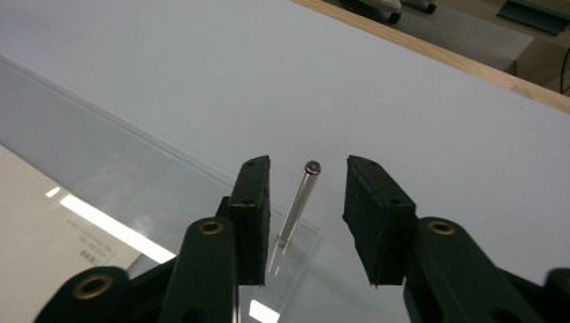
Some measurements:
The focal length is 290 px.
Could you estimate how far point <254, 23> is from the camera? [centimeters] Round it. 28 centimeters
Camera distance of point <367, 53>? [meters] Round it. 0.28 meters
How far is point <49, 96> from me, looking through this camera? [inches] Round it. 7 inches
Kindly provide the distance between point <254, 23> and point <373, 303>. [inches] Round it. 10 inches
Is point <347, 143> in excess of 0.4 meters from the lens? No
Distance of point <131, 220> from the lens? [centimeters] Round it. 15 centimeters
